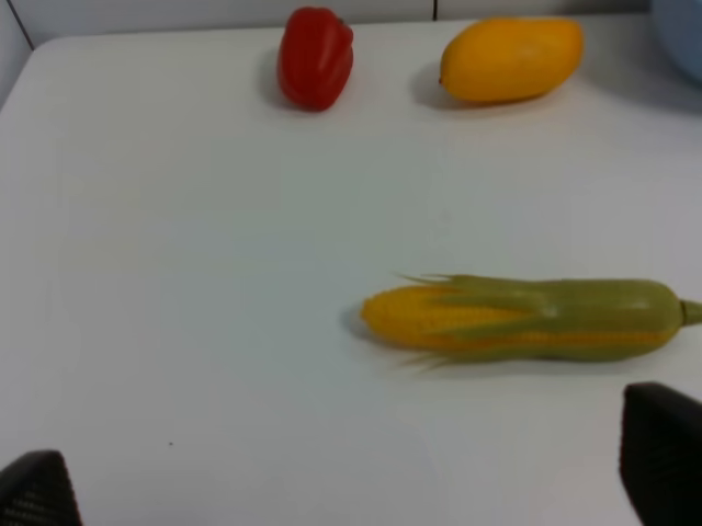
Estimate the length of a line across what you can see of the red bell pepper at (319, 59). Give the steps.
Actual size ≈ 5.4 cm
Edges: (278, 59), (352, 59)
Size in pixels = 352 − 278 = 74 px
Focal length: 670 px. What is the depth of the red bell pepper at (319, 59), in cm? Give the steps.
Distance from the camera = focal length × actual size / size in pixels = 670 × 5.4 / 74 = 48.9 cm
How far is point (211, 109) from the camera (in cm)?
49.1
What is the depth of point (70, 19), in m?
0.553
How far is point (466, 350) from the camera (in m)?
0.338
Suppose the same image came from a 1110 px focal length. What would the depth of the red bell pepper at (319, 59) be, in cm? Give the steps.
Distance from the camera = focal length × actual size / size in pixels = 1110 × 5.4 / 74 = 81.0 cm
